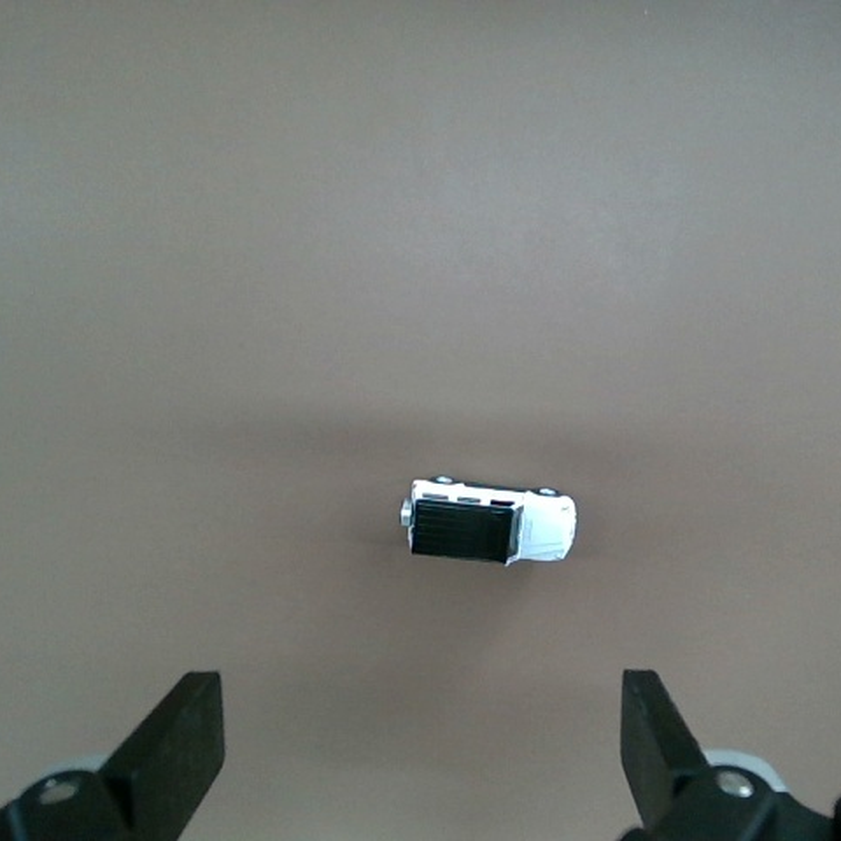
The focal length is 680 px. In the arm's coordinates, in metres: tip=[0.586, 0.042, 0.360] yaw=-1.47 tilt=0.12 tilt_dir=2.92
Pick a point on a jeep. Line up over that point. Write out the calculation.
Jeep: at (489, 524)
Spot straight below the gripper: (470, 413)
Error right in the image: about 0.015 m
Error up in the image: about -0.072 m
Image right, in the arm's axes = (cos(yaw), sin(yaw)) = (cos(-1.47), sin(-1.47)) = (0.101, -0.995)
Image up, in the arm's axes = (-sin(yaw), cos(yaw)) = (0.995, 0.101)
Move = error right * image right + error up * image up = 0.015 * (0.101, -0.995) + (-0.072) * (0.995, 0.101) = (-0.070, -0.022) m
Goal = tip + move = (0.586, 0.042) + (-0.070, -0.022) = (0.516, 0.020) m
Distance to move = sqrt((-0.070)^2 + (-0.022)^2) = 0.073 m
Lined up to begin with (within 0.02 m)? 0.073 >= 0.02, so no
